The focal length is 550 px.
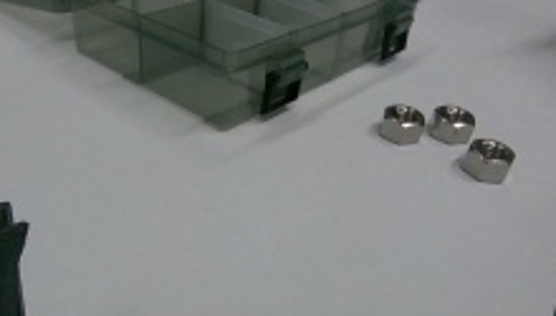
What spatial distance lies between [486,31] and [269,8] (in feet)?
0.653

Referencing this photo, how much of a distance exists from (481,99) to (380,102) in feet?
0.224

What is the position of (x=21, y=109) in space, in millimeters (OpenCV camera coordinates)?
(-130, -24, 272)

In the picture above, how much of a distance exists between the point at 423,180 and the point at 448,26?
228 mm

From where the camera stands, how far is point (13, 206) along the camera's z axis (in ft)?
0.695

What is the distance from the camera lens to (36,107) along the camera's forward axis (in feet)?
0.903

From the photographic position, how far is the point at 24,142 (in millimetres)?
247

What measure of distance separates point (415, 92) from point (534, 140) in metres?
0.072

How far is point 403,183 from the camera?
0.262 metres

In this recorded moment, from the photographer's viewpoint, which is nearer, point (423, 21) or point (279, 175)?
point (279, 175)

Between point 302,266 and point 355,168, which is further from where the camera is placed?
point 355,168

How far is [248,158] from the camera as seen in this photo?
0.859 ft

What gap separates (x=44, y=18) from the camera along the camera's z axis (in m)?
0.369

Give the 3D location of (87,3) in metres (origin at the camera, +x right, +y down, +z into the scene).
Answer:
(-0.107, -0.086, 0.308)

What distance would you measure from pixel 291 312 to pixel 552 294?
103 mm

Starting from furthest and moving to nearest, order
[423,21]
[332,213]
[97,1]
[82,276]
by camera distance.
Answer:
[423,21], [97,1], [332,213], [82,276]

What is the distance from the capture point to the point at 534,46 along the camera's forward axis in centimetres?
44.0

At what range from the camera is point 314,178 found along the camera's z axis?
0.256 meters

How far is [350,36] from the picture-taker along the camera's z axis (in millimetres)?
337

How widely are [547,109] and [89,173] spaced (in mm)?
273

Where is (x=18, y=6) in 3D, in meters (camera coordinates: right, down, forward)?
(-0.184, -0.107, 0.385)

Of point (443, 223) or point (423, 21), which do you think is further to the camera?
point (423, 21)

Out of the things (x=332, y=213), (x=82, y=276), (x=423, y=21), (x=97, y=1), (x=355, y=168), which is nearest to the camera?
(x=82, y=276)
